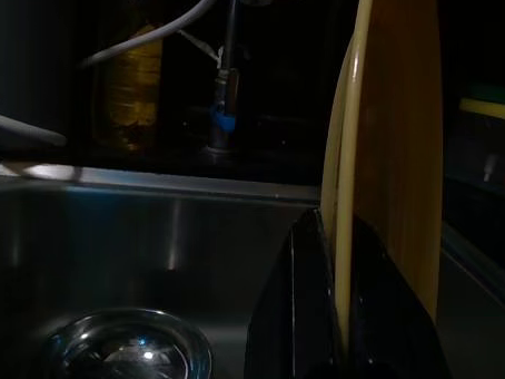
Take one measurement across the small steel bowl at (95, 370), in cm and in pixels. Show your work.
Actual span ≈ 17.3 cm
Edges: (29, 370), (210, 370)
Span in the image = 210 − 29 = 181 px
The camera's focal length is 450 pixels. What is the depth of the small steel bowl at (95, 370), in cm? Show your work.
Depth = focal length × actual span ÷ span in the image = 450 × 17.3 ÷ 181 = 43.0 cm
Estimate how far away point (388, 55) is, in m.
0.17
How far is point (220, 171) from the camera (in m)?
0.58
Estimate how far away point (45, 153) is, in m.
0.53
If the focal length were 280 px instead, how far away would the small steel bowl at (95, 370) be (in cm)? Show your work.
Depth = focal length × actual span ÷ span in the image = 280 × 17.3 ÷ 181 = 26.8 cm
